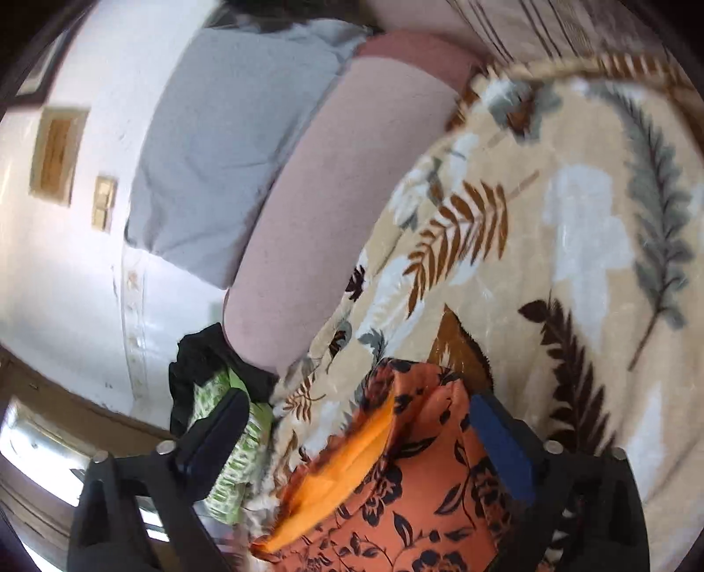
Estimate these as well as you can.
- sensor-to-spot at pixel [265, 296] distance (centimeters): 46
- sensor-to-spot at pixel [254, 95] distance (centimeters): 35
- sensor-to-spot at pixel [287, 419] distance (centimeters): 50
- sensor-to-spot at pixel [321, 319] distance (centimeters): 46
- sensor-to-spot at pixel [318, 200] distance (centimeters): 37
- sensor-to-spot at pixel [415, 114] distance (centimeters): 29
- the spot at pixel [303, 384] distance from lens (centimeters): 48
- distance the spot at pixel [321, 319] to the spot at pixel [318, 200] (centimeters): 20
